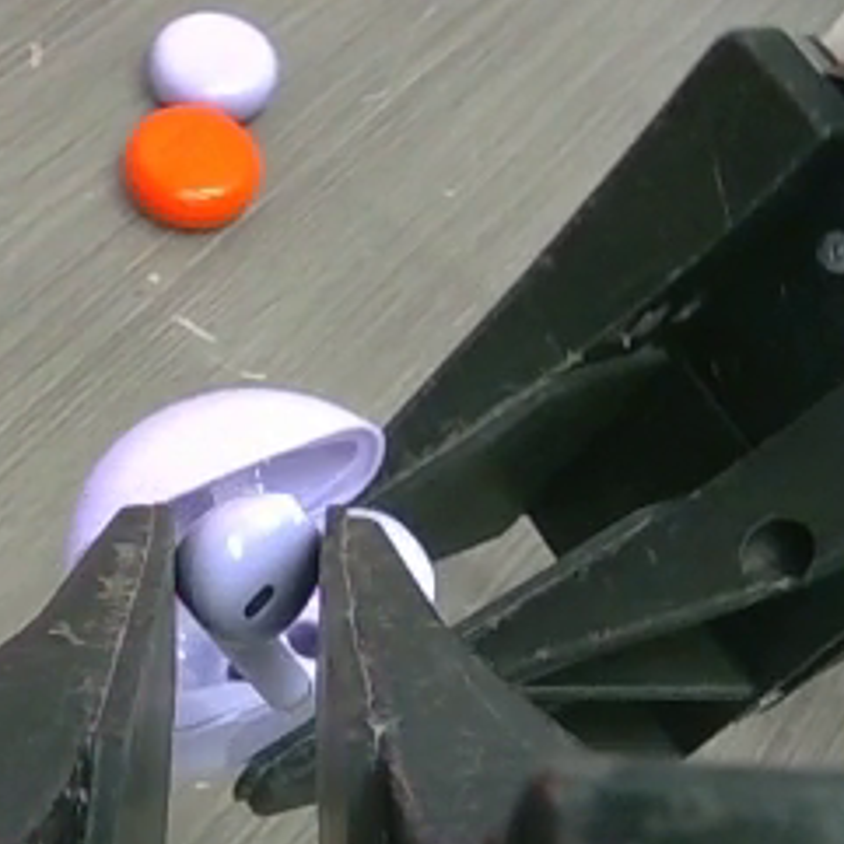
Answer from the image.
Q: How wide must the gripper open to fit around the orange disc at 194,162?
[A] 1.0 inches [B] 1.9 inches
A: B
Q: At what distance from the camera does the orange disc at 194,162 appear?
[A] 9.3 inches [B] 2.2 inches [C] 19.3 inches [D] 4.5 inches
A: C
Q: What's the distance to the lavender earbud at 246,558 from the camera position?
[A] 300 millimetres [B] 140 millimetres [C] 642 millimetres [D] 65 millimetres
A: B
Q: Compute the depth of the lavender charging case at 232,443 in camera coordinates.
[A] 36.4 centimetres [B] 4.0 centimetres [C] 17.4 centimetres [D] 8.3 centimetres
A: C
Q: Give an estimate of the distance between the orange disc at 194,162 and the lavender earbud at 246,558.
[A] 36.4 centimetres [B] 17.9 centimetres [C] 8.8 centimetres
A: A
